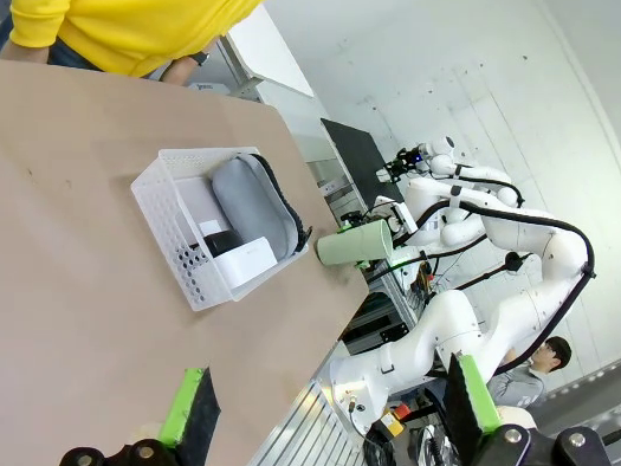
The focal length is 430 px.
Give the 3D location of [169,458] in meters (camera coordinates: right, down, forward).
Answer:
(-0.033, 0.053, 0.088)

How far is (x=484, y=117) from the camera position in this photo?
2676 mm

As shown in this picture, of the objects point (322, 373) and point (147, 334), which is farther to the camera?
point (322, 373)

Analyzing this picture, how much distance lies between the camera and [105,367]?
1.281 feet

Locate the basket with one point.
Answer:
(174, 206)

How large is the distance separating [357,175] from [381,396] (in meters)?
1.29

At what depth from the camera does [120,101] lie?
0.59 meters

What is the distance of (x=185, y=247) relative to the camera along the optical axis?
0.53 m

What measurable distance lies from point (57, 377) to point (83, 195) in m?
0.22

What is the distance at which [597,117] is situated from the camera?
2.37 metres

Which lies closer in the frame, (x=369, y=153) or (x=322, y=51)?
(x=369, y=153)

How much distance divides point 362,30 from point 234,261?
2.73 metres

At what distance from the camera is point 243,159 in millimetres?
694

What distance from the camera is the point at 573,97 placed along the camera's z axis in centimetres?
241.1

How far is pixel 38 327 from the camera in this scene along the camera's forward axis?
34.2 cm

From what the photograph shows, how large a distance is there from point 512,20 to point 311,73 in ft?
4.93

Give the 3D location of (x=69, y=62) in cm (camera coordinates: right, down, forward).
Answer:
(-39.9, -28.8, 59.8)

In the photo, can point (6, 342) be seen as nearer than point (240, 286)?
Yes
